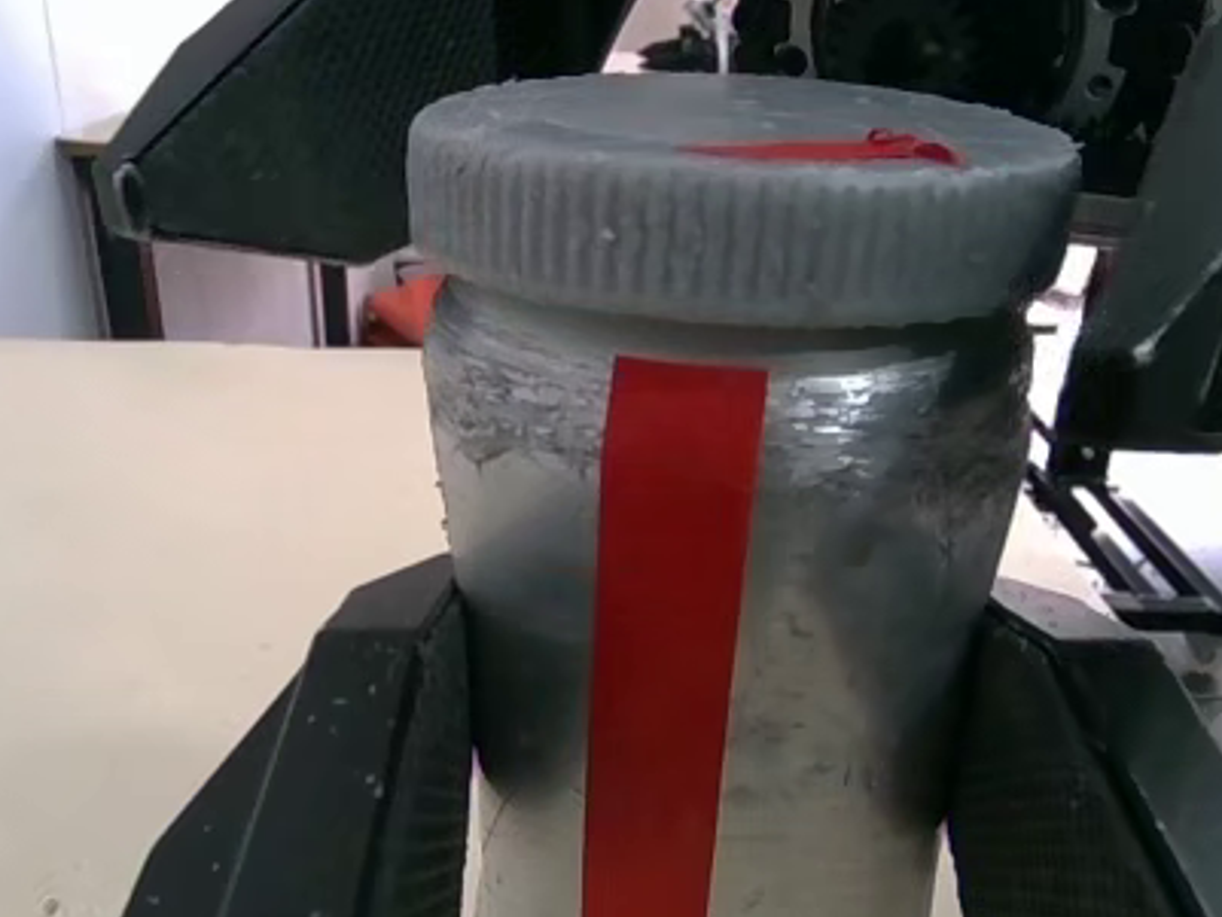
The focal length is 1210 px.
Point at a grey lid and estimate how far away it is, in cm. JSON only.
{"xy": [553, 190], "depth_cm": 6.9}
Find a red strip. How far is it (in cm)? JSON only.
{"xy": [684, 424], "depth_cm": 7.2}
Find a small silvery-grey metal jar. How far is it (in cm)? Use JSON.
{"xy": [839, 242], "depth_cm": 6.7}
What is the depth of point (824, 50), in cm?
13.4
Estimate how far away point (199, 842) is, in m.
0.07
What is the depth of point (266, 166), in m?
0.10
